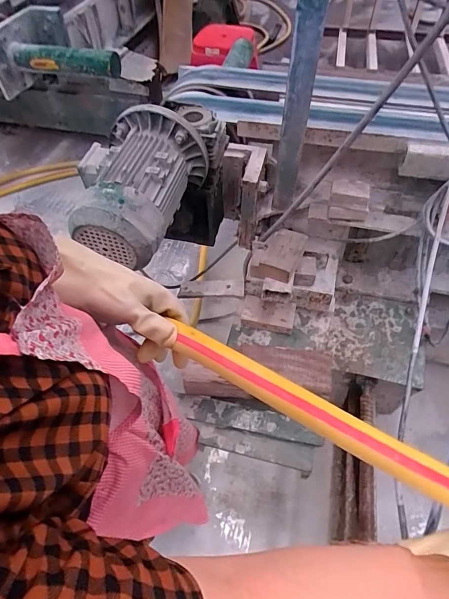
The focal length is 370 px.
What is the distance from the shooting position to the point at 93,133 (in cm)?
204.3

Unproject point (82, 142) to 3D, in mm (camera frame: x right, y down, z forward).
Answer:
(-807, -891, 2095)

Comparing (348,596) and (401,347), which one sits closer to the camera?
(348,596)

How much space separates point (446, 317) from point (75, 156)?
6.545 feet

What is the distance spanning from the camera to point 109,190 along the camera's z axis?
60.4cm

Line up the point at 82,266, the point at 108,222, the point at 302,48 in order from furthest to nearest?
the point at 302,48, the point at 108,222, the point at 82,266

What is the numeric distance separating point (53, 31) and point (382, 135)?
137.7cm

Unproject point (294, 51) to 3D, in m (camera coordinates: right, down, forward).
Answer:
(0.142, -0.505, 0.753)

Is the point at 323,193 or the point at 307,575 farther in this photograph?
the point at 323,193

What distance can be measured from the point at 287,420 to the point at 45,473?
2.021ft

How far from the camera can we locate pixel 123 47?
193.8cm

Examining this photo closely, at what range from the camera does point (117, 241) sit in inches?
23.73

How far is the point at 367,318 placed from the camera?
104.2cm

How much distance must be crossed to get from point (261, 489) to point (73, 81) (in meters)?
2.03

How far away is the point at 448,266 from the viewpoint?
107.1cm

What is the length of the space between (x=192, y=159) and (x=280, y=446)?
612 millimetres

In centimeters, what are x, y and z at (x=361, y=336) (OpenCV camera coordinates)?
(38.0, 10.4, 102.3)

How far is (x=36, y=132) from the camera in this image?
2.10 metres

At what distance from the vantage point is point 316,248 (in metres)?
1.03

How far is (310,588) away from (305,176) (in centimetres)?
98.9

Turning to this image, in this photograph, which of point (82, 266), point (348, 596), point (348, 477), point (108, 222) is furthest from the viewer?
point (348, 477)

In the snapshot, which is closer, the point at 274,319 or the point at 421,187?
the point at 274,319

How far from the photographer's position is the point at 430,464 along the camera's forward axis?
306 mm
